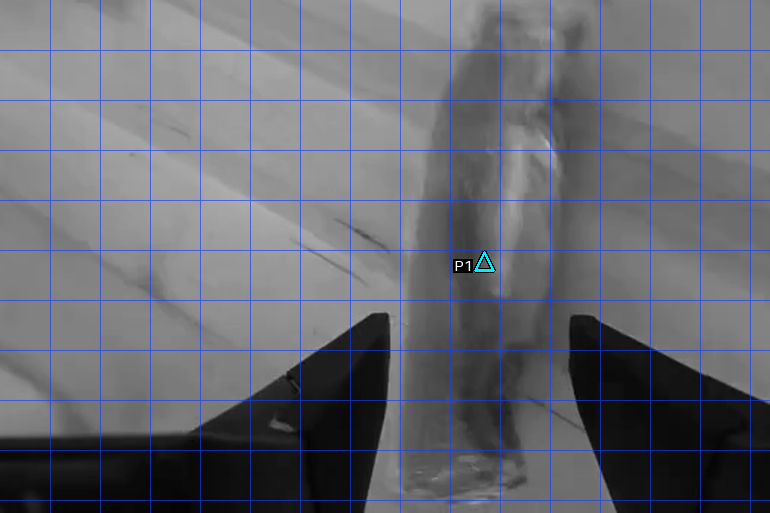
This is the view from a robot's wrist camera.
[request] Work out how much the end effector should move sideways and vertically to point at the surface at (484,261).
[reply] Shift it 2 mm right and 12 mm up.
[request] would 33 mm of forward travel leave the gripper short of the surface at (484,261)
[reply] Nope.
